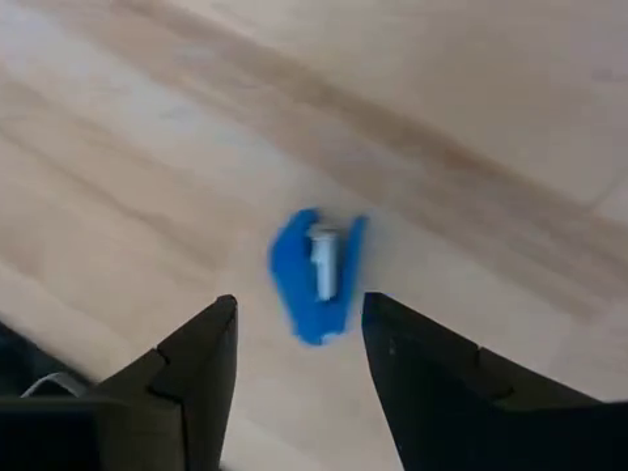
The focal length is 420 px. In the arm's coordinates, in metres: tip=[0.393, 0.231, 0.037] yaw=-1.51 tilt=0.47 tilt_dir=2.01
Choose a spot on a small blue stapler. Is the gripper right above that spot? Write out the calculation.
Small blue stapler: pixel (318, 272)
Going straight down, the gripper lands at: (319, 276)
Offset right in the picture ≈ 0.000 m
Offset up in the picture ≈ 0.000 m
Picture right, in the arm's axes = (cos(yaw), sin(yaw)) = (cos(-1.51), sin(-1.51)) = (0.061, -0.998)
Picture up, in the arm's axes = (-sin(yaw), cos(yaw)) = (0.998, 0.061)
Move = offset right × picture right + offset up × picture up = 0.000 × (0.061, -0.998) + 0.000 × (0.998, 0.061) = (0.000, 0.000) m
New position = tip + move = (0.393, 0.231) + (0.000, 0.000) = (0.393, 0.231) m
Distance to move = √(0.000² + 0.000²) = 0.000 m
Lined up (within 0.02 m)? 0.000 < 0.02, so yes
